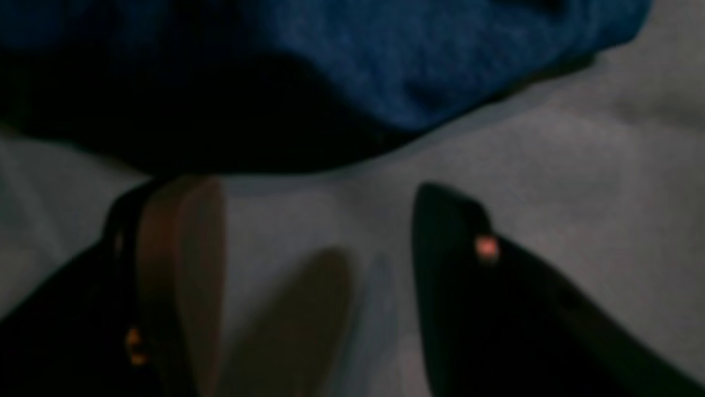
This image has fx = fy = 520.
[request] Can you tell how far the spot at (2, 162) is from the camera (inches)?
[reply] It's about 4.6 inches away.
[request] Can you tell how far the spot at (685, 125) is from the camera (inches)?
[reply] It's about 6.1 inches away.
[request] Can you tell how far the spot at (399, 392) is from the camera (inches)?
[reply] It's about 5.3 inches away.
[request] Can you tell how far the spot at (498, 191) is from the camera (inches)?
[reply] It's about 5.6 inches away.
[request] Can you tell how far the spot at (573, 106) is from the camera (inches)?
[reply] It's about 5.9 inches away.
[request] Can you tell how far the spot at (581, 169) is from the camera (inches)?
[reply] It's about 5.8 inches away.
